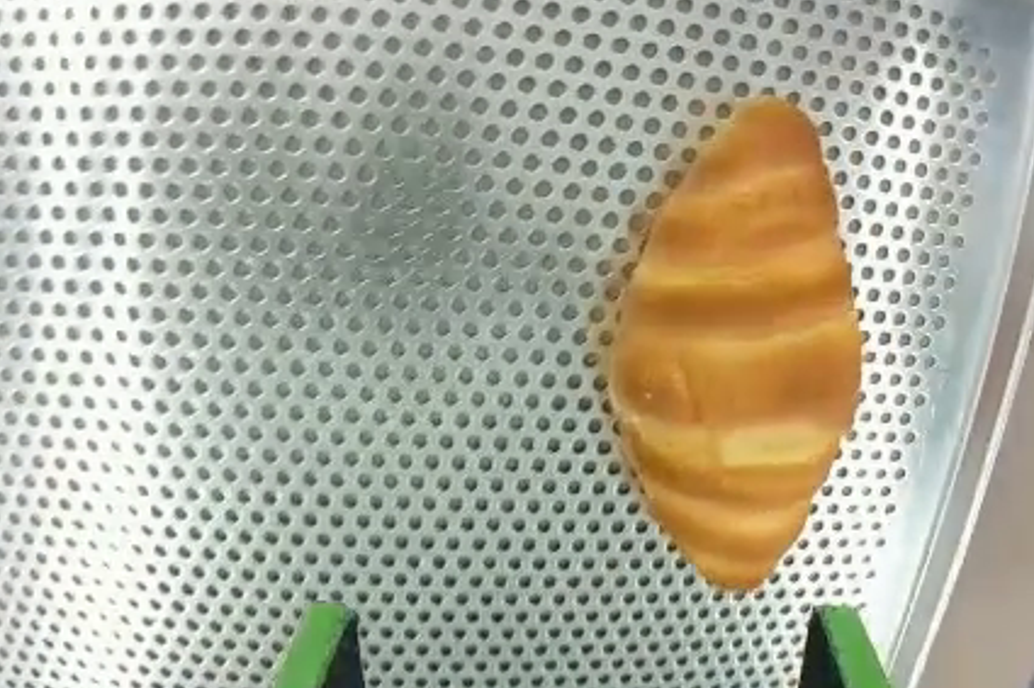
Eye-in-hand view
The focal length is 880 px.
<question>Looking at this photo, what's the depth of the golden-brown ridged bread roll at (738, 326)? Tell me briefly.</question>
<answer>8.6 inches or so.</answer>
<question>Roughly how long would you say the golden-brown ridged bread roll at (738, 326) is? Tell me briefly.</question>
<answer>5.3 inches, roughly.</answer>
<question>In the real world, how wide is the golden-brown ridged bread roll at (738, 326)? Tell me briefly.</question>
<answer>Looks like 2.6 inches.</answer>
